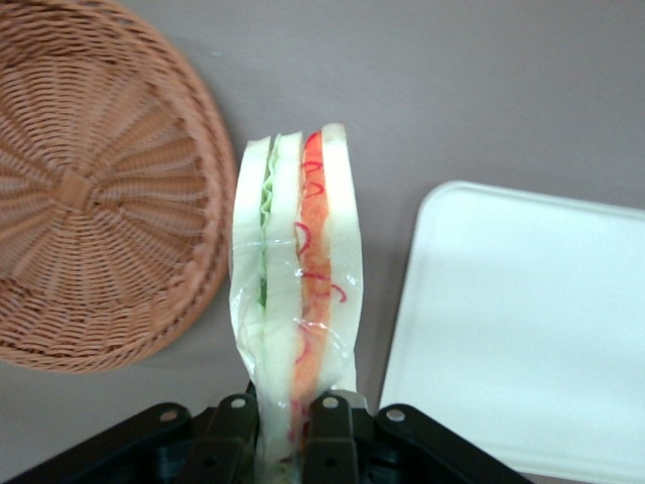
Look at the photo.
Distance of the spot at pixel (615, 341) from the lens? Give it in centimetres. around 36.4 centimetres
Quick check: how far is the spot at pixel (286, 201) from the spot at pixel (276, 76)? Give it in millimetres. around 205 millimetres
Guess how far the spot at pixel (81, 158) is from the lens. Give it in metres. around 0.324 metres
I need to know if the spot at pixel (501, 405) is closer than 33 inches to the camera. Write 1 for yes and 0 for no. 1
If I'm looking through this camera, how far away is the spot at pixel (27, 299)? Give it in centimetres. around 34.7 centimetres
